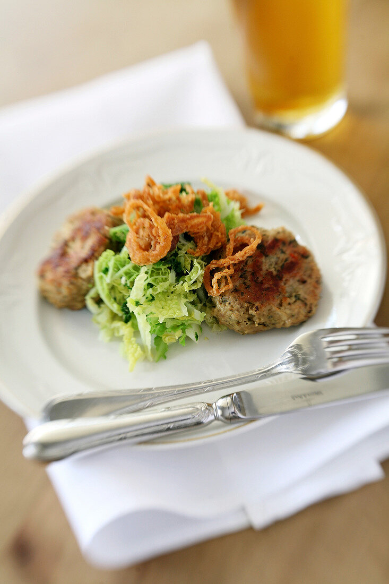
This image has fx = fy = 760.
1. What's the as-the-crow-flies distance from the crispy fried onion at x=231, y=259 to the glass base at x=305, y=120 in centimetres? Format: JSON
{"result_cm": 18.2}
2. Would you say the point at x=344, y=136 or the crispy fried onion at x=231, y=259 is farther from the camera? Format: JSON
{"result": "point at x=344, y=136"}
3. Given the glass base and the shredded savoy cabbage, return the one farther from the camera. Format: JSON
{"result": "glass base"}
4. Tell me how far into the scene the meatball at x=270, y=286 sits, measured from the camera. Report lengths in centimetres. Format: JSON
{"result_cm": 44.7}
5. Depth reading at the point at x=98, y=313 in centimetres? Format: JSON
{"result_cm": 47.5}
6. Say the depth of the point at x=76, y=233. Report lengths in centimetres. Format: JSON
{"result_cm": 48.6}
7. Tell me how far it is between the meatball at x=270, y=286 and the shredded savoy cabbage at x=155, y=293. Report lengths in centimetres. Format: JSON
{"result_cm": 6.9}
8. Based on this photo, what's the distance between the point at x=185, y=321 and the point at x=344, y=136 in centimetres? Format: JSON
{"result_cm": 21.5}
